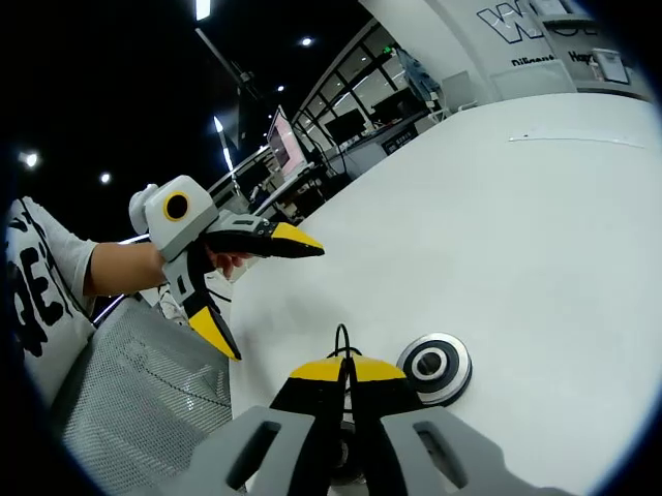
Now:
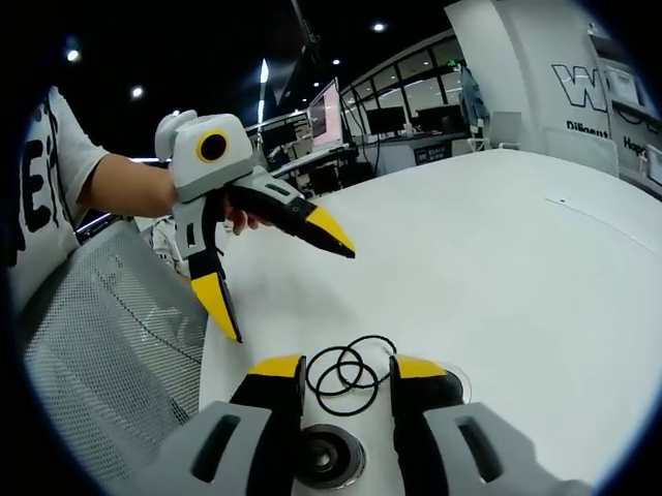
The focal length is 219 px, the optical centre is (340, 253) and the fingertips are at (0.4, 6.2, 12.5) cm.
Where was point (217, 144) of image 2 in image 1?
[179, 203]
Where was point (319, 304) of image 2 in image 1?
[320, 315]
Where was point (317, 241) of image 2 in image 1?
[288, 252]
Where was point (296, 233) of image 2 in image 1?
[270, 253]
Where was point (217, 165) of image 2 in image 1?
[187, 221]
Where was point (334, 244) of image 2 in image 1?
[302, 248]
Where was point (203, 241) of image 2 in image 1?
[192, 286]
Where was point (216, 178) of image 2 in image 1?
[190, 231]
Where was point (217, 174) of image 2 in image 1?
[189, 228]
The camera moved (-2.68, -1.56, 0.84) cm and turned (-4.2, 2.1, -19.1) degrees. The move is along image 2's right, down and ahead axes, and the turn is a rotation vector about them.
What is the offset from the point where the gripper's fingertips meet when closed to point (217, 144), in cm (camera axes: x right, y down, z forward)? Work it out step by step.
Same point in image 1: (179, 203)
Lens distortion: too large to triangulate
Estimated depth: about 14.1 cm
Right of the camera: about -9.9 cm
Down from the camera: about -8.8 cm
Offset = (right, down, depth) - fingertips = (-9.9, -8.8, 14.1) - (0.4, 6.2, 12.5) = (-10.3, -15.0, 1.6) cm
Between the fingers? no
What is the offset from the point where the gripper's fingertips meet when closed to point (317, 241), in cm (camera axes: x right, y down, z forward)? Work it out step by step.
Same point in image 1: (288, 252)
Lens distortion: small
With the camera's turn undone = (288, 252) rotated by (4.2, -2.1, 19.1) degrees = (285, 218)
Parallax in x = 285 - 317 = -32 px
Pixels from centre = 285 - 340 = -55 px
Depth = (focal length * move right - pixels from centre * move ahead) / parallax = (219 * (-2.68) - (-55) * 0.84) / (-32) = (-586.92 - (-46.2)) / (-32) = -540.72 / (-32) = 16.9 cm
Right of the camera = (x - centre x) * depth / focal length = (317 - 340) * 16.9 / 219 = -1.8 cm
Down from the camera = (y - centre y) * depth / focal length = (241 - 253) * 16.9 / 219 = -0.9 cm
Offset = (right, down, depth) - fingertips = (-1.8, -0.9, 16.9) - (0.4, 6.2, 12.5) = (-2.2, -7.1, 4.4) cm
Between the fingers? no
